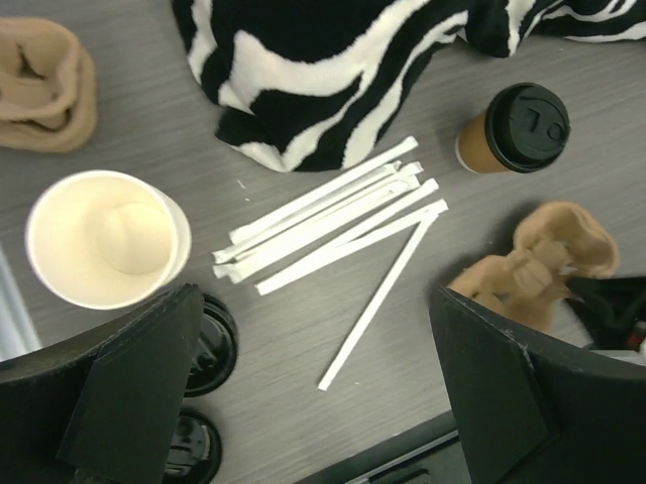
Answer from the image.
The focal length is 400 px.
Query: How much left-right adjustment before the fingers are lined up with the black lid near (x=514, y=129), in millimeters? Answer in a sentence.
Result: Seen from the wrist camera, the black lid near (x=514, y=129) is offset from the fingertips by 186 mm to the right.
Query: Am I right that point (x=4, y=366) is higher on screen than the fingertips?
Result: No.
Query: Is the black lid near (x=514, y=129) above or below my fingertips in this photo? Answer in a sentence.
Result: In the photo, the black lid near (x=514, y=129) is above the fingertips.
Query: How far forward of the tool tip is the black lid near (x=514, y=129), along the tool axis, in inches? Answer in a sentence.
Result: The along-axis distance from the fingertips to the black lid near (x=514, y=129) works out to 9 in.
